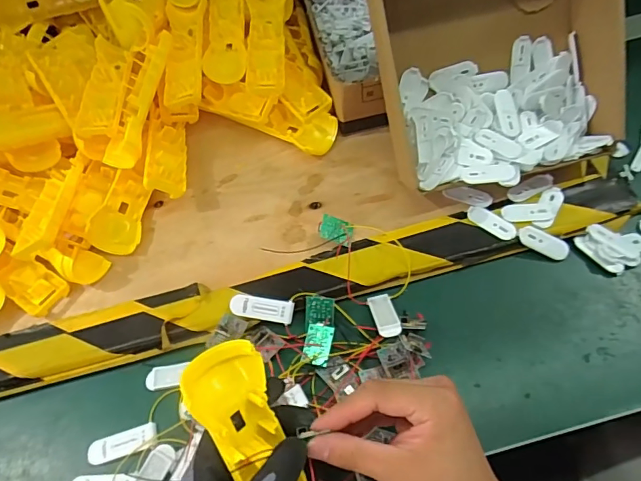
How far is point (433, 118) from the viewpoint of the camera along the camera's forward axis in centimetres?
47.0

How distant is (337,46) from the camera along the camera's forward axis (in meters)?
0.546

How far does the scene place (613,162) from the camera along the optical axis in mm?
493

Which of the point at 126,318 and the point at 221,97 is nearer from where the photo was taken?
the point at 126,318

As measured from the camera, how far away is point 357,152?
1.727 ft

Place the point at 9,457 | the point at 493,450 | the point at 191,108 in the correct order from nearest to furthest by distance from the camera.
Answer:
the point at 493,450 < the point at 9,457 < the point at 191,108

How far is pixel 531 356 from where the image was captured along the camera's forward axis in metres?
0.409

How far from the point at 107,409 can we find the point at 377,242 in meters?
0.296

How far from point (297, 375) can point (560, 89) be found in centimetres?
38.3

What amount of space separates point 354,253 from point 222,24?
1.073ft

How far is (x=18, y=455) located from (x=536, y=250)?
1.674ft

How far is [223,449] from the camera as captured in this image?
286mm

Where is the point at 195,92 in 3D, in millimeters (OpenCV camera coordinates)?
(-138, -164, 514)

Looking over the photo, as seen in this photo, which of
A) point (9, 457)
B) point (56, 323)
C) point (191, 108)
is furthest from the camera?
point (191, 108)

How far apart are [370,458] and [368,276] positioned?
18.9cm

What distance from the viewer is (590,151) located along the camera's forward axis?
0.448m

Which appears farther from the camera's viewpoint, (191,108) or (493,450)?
(191,108)

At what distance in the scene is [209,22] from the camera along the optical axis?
0.557 metres

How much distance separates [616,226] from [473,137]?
165 millimetres

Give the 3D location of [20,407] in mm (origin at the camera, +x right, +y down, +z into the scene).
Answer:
(-279, 155, 431)

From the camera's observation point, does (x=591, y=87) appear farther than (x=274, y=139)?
No

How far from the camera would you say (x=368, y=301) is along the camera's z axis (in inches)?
17.46

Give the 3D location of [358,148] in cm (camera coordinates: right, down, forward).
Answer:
(4.4, -10.5, 52.9)
